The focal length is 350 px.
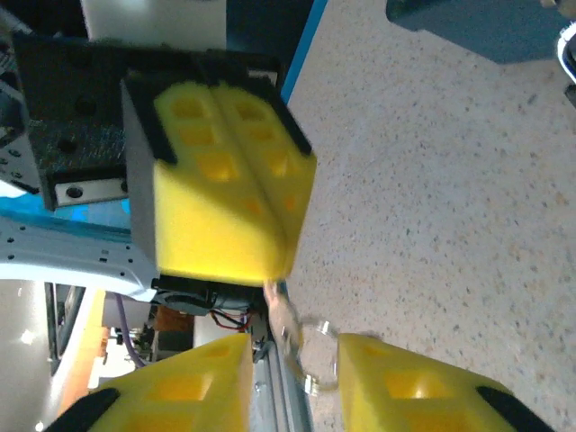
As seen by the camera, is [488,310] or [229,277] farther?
[488,310]

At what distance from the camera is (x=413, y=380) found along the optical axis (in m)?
0.071

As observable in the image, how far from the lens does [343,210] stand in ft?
1.108

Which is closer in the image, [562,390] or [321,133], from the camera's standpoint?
[562,390]

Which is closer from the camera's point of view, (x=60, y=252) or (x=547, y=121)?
(x=547, y=121)

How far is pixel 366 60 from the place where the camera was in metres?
0.347

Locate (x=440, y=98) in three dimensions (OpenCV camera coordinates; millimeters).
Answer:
(103, -82, 238)

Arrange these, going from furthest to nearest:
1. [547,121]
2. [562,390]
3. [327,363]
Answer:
1. [327,363]
2. [547,121]
3. [562,390]

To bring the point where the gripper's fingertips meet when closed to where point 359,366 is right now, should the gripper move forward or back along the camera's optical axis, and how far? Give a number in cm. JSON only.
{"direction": "back", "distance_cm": 2.2}

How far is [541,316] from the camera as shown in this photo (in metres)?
0.153

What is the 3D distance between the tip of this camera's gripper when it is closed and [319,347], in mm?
251

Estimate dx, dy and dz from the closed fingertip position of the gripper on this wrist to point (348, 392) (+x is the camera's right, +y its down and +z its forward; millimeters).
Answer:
(12, 4, -16)

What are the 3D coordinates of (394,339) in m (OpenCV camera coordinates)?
(0.071, 0.081, 0.238)

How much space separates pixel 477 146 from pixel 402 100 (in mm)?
94

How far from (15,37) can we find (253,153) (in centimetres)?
7.5

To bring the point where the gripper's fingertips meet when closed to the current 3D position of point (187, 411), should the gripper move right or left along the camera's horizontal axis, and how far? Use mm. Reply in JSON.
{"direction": "left", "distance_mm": 18}

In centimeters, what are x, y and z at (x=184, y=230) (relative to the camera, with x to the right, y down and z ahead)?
(-2.7, 0.3, 9.2)

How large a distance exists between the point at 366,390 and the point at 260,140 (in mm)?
74

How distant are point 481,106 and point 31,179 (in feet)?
0.916

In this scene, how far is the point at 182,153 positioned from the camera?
0.091 meters

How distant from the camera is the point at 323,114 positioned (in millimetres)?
426

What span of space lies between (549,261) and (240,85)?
0.492ft

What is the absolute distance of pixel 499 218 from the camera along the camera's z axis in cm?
18.0

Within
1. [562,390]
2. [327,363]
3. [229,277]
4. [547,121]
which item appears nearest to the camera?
[229,277]

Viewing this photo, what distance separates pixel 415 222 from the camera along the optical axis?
0.240 m

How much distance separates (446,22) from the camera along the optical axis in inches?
6.11

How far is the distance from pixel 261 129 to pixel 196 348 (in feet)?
0.218
